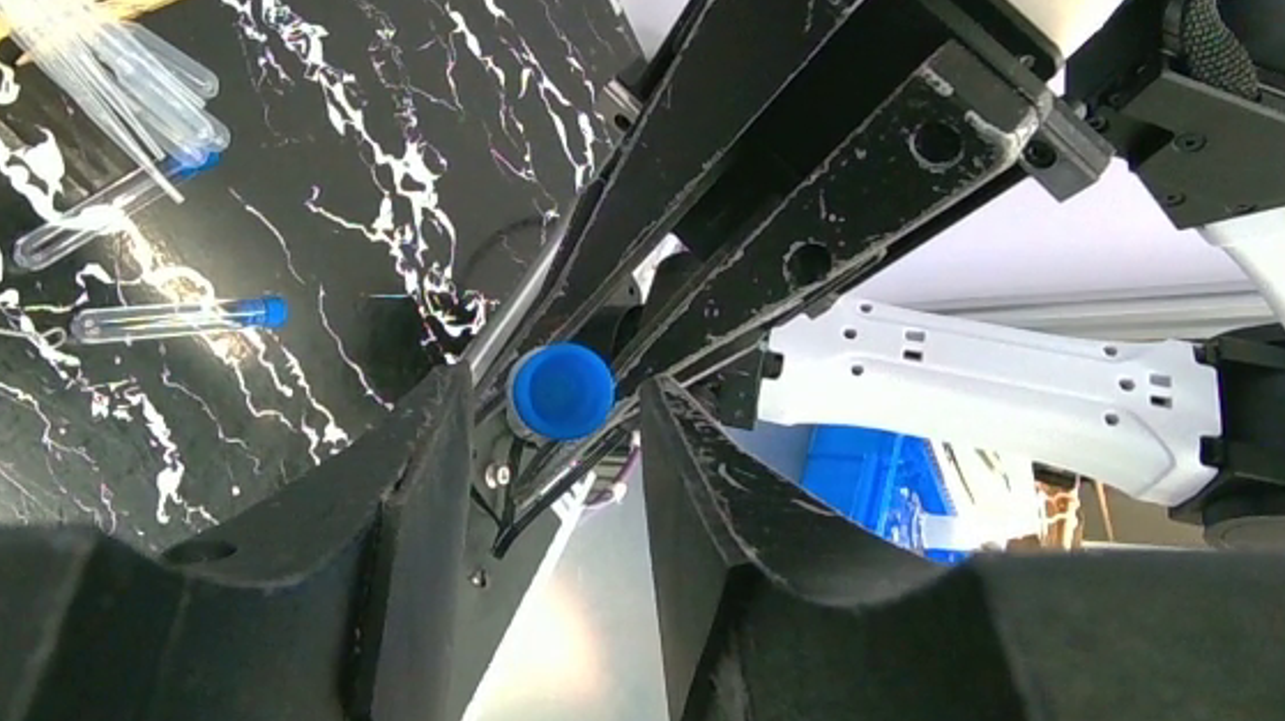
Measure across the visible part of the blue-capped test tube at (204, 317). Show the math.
Actual size ≈ 8.5 cm
Endpoints: (69, 328), (285, 312)
Size in pixels = √((285 − 69)² + (328 − 312)²) = 217 px
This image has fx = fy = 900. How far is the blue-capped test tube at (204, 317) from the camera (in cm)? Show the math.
Depth = focal length × actual size ÷ size in pixels = 900 × 8.5 ÷ 217 = 35.3 cm
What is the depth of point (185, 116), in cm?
32.4
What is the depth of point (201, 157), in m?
0.347
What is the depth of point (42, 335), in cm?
31.7
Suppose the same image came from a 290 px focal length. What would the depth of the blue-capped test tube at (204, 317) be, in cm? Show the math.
Depth = focal length × actual size ÷ size in pixels = 290 × 8.5 ÷ 217 = 11.4 cm
